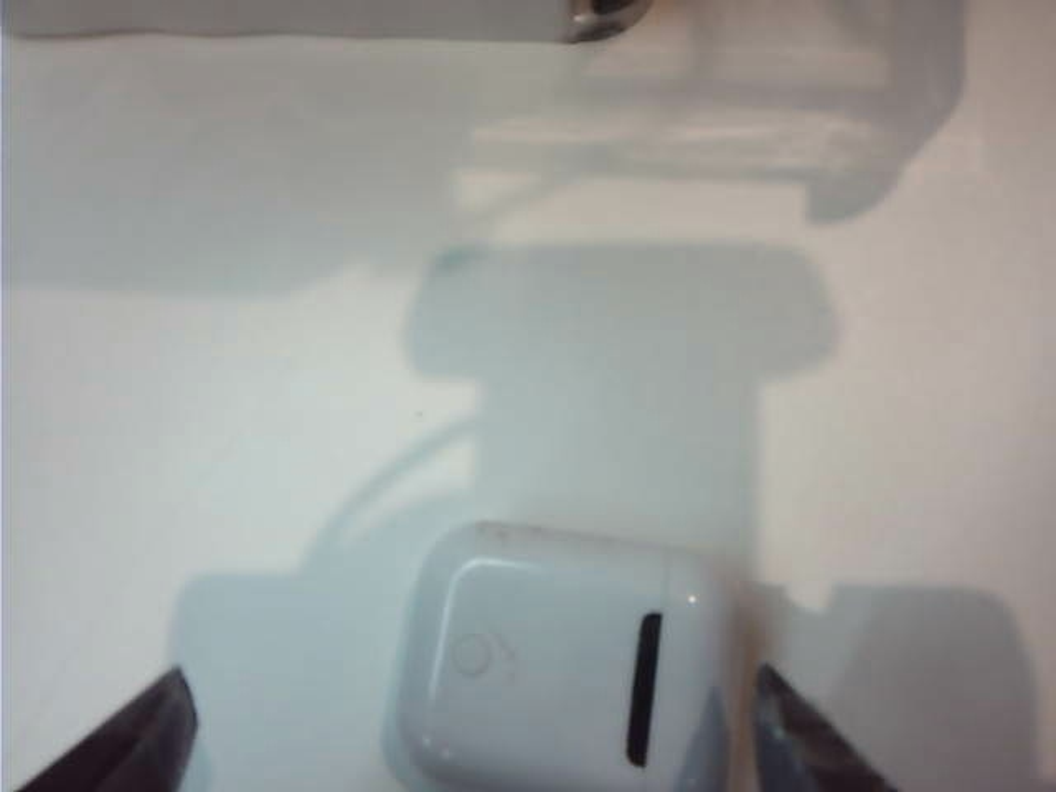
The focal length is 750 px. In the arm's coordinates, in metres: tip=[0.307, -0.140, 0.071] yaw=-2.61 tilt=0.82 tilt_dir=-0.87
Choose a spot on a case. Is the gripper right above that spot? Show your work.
Case: pixel (560, 660)
Spot straight below the gripper: (502, 686)
Error right in the picture ≈ 0.009 m
Error up in the picture ≈ 0.004 m
Picture right, in the arm's axes = (cos(yaw), sin(yaw)) = (cos(-2.61), sin(-2.61)) = (-0.862, -0.507)
Picture up, in the arm's axes = (-sin(yaw), cos(yaw)) = (0.507, -0.862)
Move = error right × picture right + error up × picture up = 0.009 × (-0.862, -0.507) + 0.004 × (0.507, -0.862) = (-0.006, -0.008) m
Target = tip + move = (0.307, -0.140) + (-0.006, -0.008) = (0.301, -0.148) m
Distance to move = √((-0.006)² + (-0.008)²) = 0.010 m
Lined up (within 0.02 m)? 0.010 < 0.02, so yes
